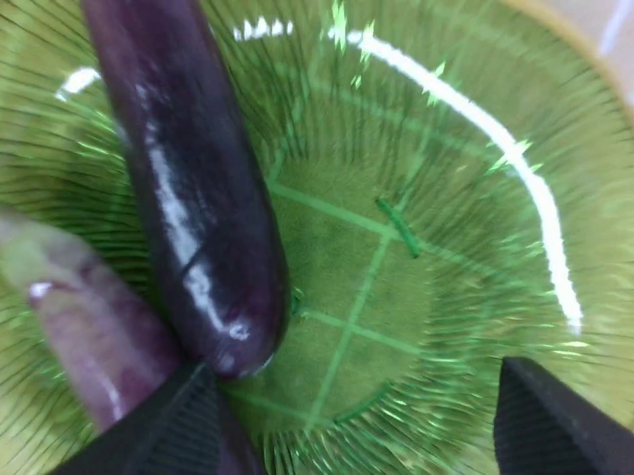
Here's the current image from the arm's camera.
Prompt: ok so the surface at (405, 123) and the surface at (230, 230), which one is further away from the camera in this shot
Response: the surface at (405, 123)

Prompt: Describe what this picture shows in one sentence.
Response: Two dark purple eggplants lie in a see-through green ribbed bowl, with dark gripper fingertips at the bottom edge of the view.

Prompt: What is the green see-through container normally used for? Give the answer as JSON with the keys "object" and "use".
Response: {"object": "bowl", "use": "holding or serving food such as fruit and vegetables"}

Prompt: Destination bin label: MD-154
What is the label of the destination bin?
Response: MD-154

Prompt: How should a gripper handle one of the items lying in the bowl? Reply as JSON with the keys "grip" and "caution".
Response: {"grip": "close the fingers gently across the narrow width of the item", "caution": "the smooth skin can slip or bruise, so avoid squeezing hard"}

